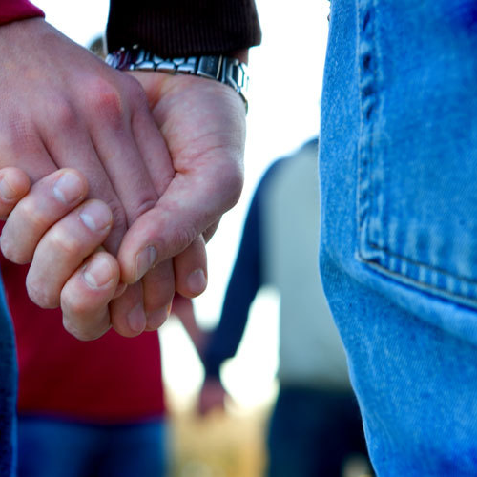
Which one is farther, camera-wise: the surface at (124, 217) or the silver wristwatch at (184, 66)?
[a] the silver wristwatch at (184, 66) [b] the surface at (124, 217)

a

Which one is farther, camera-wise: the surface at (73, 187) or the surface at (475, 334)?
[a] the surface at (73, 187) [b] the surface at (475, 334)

a

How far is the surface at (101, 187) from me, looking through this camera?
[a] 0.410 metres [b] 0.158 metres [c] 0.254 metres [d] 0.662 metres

a

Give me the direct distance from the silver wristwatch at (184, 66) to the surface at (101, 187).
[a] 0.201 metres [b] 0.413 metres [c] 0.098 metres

c

